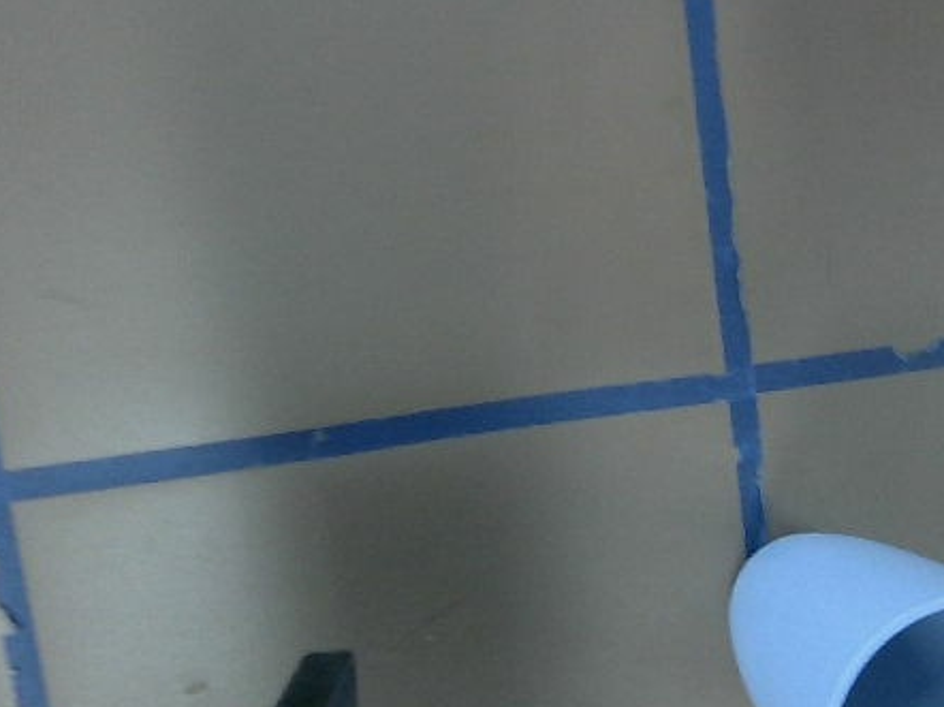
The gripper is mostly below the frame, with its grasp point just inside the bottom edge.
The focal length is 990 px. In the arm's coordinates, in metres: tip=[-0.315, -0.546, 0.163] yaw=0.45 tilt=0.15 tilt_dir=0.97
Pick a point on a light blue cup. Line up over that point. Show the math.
Light blue cup: at (855, 633)
Going straight down, the gripper lands at: (550, 476)
Gap right in the picture ≈ 0.064 m
Gap up in the picture ≈ -0.022 m
Picture right, in the arm's axes = (cos(yaw), sin(yaw)) = (cos(0.45), sin(0.45)) = (0.900, 0.435)
Picture up, in the arm's axes = (-sin(yaw), cos(yaw)) = (-0.435, 0.900)
Move = gap right × picture right + gap up × picture up = 0.064 × (0.900, 0.435) + (-0.022) × (-0.435, 0.900) = (0.067, 0.008) m
Target = tip + move = (-0.315, -0.546) + (0.067, 0.008) = (-0.248, -0.538) m
Length of the move = √(0.067² + 0.008²) = 0.067 m
Lined up before the move (within 0.02 m)? 0.067 ≥ 0.02, so no
